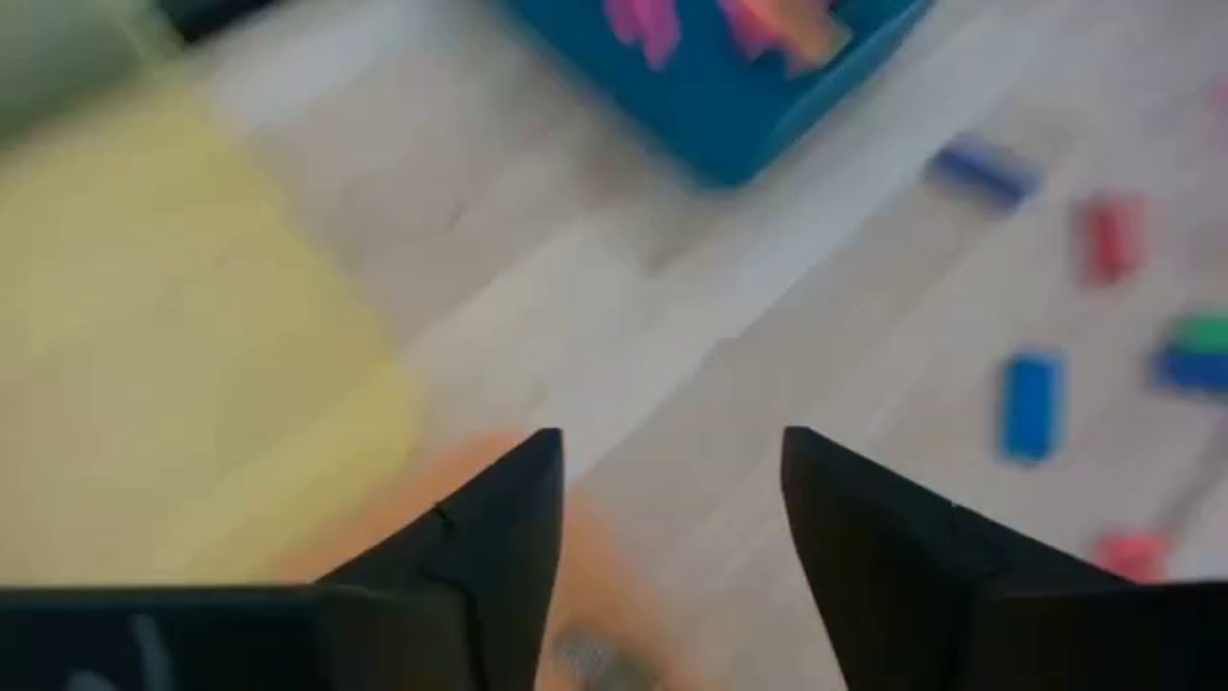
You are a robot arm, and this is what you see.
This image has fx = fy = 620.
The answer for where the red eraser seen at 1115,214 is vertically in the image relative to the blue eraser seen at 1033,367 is up.
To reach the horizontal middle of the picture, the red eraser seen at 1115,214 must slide left.
